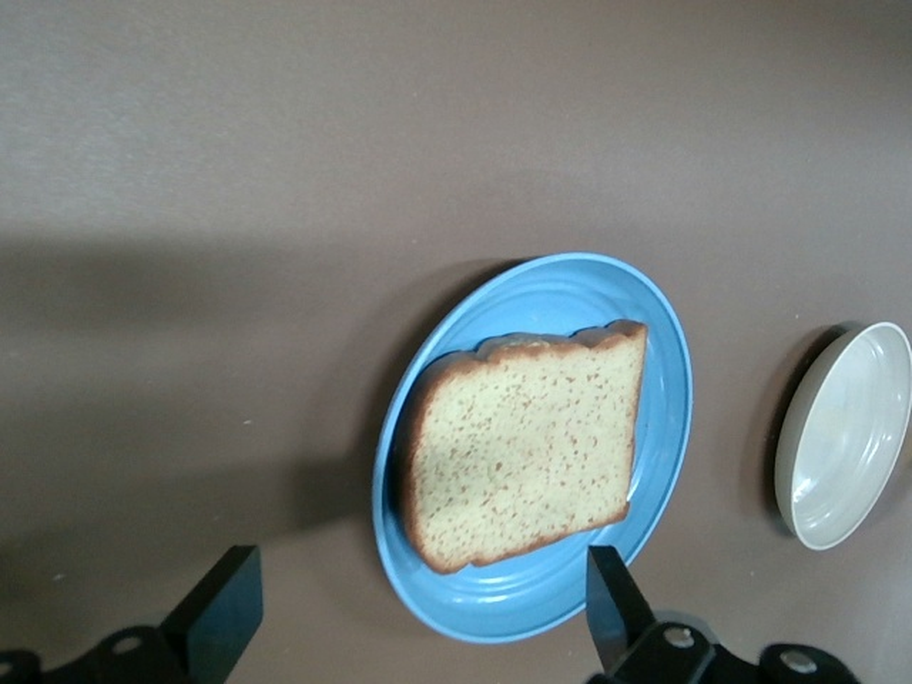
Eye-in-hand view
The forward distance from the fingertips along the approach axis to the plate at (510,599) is 4.7 inches.
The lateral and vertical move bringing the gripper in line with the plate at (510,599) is 1.4 inches to the right and 3.2 inches down.
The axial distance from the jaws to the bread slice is 3.7 inches.
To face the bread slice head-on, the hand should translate 1.4 inches to the right and 0.4 inches up.
